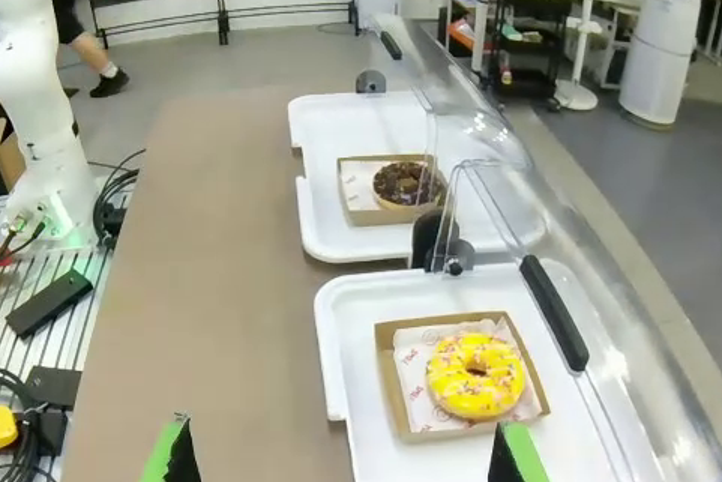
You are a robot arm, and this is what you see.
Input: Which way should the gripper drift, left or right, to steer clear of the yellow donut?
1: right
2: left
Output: 2
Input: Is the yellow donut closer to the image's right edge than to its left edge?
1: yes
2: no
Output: 1
